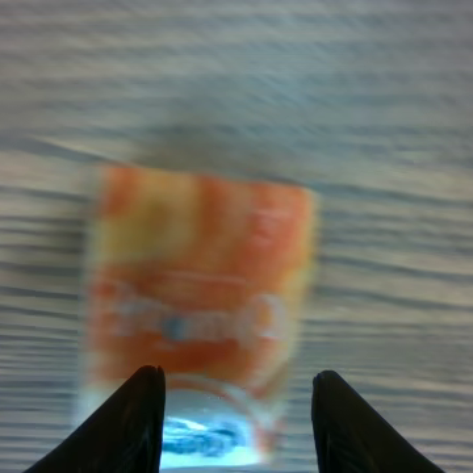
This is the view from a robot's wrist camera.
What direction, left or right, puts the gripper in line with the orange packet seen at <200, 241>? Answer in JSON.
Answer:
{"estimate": "left"}
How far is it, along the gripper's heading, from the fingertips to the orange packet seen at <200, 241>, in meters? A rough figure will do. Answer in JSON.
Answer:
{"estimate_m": 0.03}
